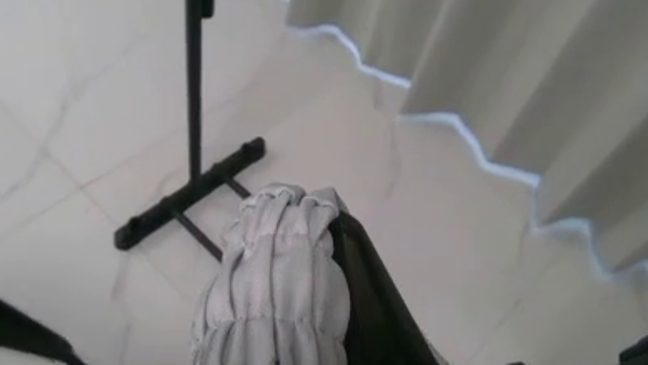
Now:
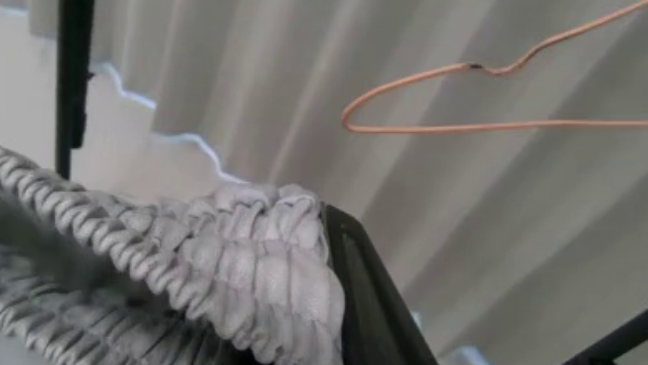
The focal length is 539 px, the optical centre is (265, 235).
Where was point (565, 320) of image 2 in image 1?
out of view
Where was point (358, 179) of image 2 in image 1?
[525, 59]
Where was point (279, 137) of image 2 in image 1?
[428, 17]
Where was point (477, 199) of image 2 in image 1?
out of view
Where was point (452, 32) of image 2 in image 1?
out of view
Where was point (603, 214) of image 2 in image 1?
out of view
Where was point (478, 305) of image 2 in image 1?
out of view
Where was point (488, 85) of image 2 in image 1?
out of view
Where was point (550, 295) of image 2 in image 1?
out of view
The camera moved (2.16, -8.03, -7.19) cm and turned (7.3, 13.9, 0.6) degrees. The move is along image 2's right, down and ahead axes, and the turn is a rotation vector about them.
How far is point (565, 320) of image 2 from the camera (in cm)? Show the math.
Match in image 1: out of view, so can't triangulate
Estimated depth ≈ 116.4 cm
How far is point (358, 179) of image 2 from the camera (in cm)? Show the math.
Match in image 1: (525, 59)
Lens distortion: small
Corrected for the turn = (525, 59) rotated by (-7.3, -13.9, -0.6) degrees = (371, 141)
Disparity in y = 141 − 179 = -38 px
Pixels from centre = 141 − 235 = -94 px
Depth = (focal length × move down − pixels from centre × move ahead) / disparity = (539 × (-8.03) − (-94) × (-7.19)) / (-38) = (-4328.17 − 675.86) / (-38) = -5004.03 / (-38) = 131.7 cm
